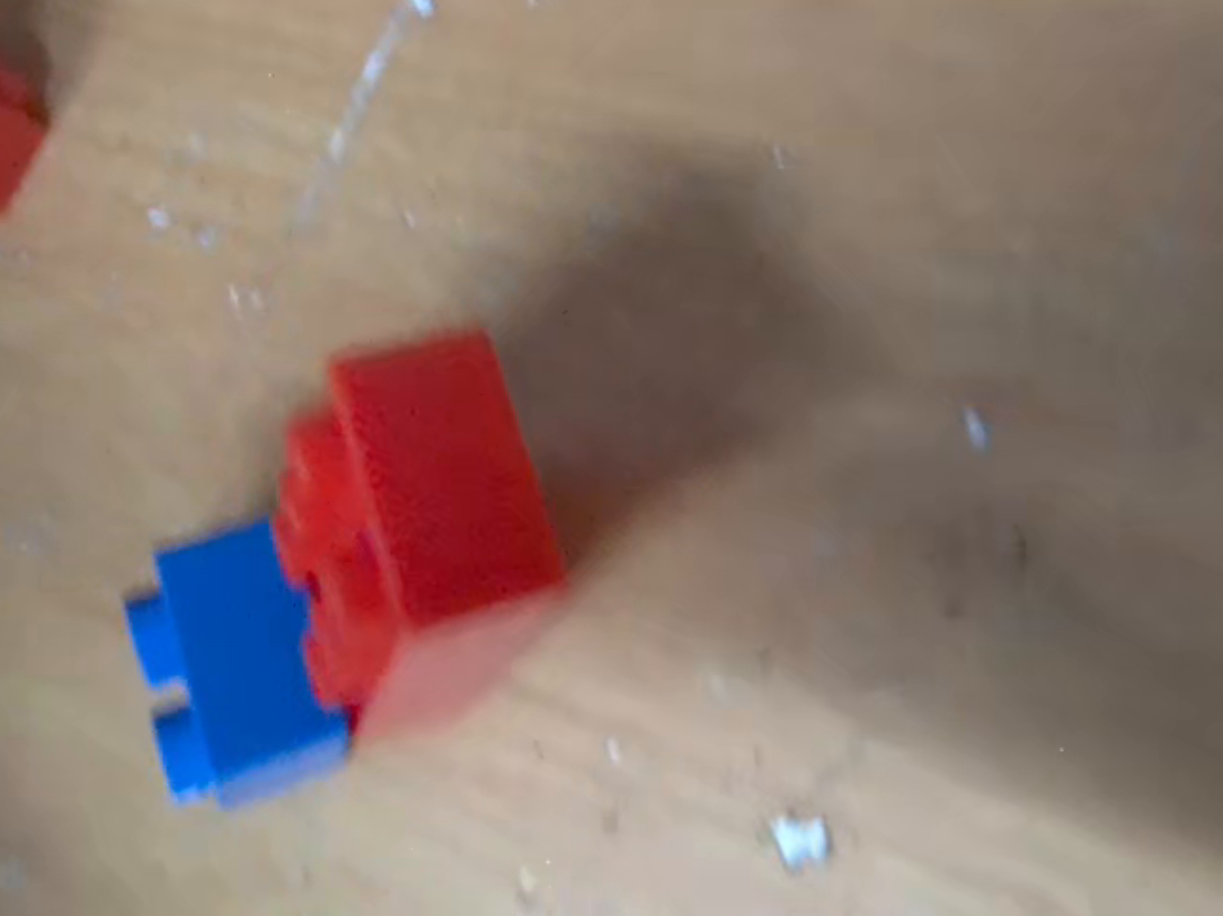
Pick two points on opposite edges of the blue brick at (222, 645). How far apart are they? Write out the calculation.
Real size ≈ 3.4 cm
Opposite edges: (188, 543), (272, 794)
Size in pixels = sqrt((272 - 188)^2 + (794 - 543)^2) = 265 px
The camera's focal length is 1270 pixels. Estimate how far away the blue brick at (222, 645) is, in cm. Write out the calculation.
Distance from the camera = focal length * real size / size in pixels = 1270 * 3.4 / 265 = 16.3 cm
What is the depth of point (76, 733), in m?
0.22
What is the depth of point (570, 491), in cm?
19.4
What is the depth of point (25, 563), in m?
0.23
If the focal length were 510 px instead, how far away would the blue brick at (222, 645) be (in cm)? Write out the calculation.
Distance from the camera = focal length * real size / size in pixels = 510 * 3.4 / 265 = 6.5 cm
